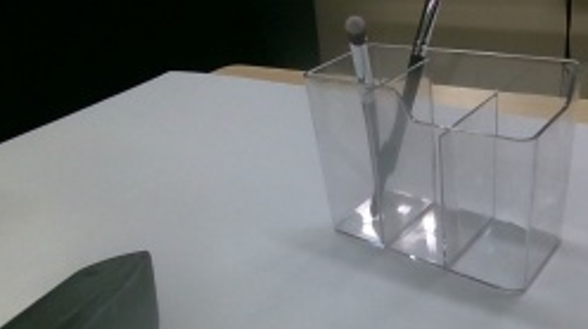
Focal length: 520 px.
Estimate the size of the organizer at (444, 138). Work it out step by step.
Real size ≈ 13.3 cm
Opposite edges: (318, 153), (568, 178)
Apparent size = √((568 − 318)² + (178 − 153)²) = 251 px
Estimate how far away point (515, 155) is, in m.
0.215
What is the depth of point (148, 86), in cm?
64.3
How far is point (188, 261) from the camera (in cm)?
32.0
